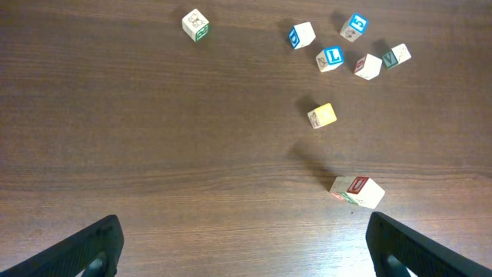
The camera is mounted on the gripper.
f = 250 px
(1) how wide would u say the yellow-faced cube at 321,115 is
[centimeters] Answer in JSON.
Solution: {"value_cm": 4.1}
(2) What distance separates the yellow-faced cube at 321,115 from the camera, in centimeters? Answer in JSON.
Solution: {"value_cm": 40.6}
